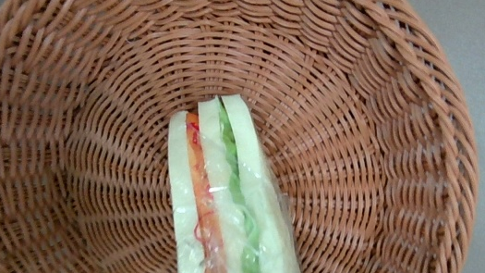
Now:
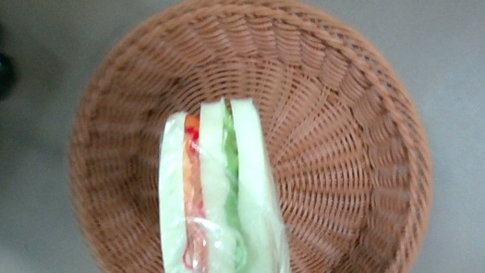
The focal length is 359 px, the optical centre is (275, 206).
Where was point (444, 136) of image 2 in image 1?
[475, 100]
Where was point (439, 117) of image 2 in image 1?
[465, 76]
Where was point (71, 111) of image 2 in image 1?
out of view
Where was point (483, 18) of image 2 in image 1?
out of view
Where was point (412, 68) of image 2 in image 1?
[424, 12]
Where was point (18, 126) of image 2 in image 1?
out of view
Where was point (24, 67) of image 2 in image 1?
out of view
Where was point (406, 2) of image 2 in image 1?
out of view
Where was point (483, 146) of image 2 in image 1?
out of view
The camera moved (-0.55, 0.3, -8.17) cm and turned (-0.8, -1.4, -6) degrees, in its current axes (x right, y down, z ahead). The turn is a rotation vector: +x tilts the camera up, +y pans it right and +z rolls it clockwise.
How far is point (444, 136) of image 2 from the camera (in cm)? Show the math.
Same point in image 1: (475, 100)
Lens distortion: small
Without the rotation = (475, 100) rotated by (0.8, 1.4, 6) degrees = (498, 115)
Shift in x = 498 − 444 = 54 px
Pixels from centre = 498 − 275 = 223 px
Depth = (focal length × move right − pixels from centre × move ahead) / shift = (359 × (-0.55) − 223 × (-8.17)) / 54 = (-197.45 − (-1821.91)) / 54 = 1624.46 / 54 = 30.1 cm
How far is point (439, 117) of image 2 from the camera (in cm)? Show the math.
Same point in image 1: (465, 76)
Lens distortion: small
Without the rotation = (465, 76) rotated by (0.8, 1.4, 6) degrees = (490, 90)
Shift in x = 490 − 439 = 51 px
Pixels from centre = 490 − 275 = 215 px
Depth = (focal length × move right − pixels from centre × move ahead) / shift = (359 × (-0.55) − 215 × (-8.17)) / 51 = (-197.45 − (-1756.55)) / 51 = 1559.1 / 51 = 30.6 cm
